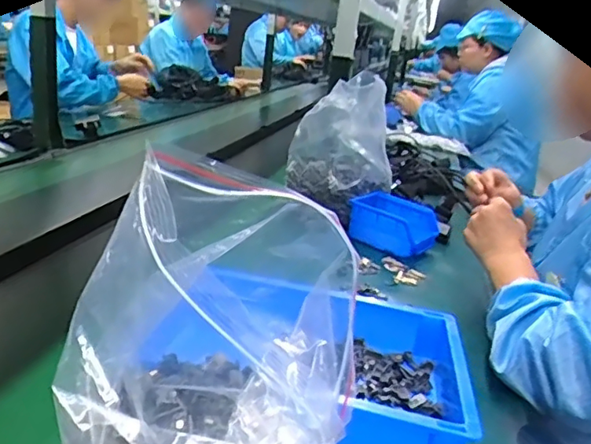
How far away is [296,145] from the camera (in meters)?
1.09

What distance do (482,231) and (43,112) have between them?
107.5cm

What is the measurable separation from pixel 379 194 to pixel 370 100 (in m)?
0.18

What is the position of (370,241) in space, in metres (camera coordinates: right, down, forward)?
(0.133, 0.034, 1.002)

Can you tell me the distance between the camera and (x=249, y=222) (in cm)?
34.8

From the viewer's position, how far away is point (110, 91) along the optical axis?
80.08 inches

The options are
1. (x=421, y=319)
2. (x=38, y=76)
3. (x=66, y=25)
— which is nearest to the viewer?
(x=421, y=319)

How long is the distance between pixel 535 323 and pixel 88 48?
2102mm

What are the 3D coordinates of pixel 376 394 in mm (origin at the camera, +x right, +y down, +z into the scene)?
(80, 171, 561)

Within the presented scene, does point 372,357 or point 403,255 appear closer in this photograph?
point 372,357

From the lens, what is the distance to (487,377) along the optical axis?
0.65m

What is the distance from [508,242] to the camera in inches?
29.46

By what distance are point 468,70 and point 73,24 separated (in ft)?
5.39

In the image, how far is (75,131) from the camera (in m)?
1.66

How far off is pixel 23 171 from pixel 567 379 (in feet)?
3.85

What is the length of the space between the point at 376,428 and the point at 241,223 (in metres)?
0.23

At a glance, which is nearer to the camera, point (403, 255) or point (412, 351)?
point (412, 351)

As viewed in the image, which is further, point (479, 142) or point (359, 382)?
point (479, 142)

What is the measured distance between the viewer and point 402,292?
0.88m

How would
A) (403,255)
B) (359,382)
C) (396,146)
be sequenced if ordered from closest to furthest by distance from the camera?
(359,382) < (403,255) < (396,146)

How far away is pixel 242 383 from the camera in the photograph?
15.92 inches

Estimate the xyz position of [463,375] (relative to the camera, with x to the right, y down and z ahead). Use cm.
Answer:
(15.4, 14.0, 51.7)

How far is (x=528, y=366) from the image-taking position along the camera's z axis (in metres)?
0.60
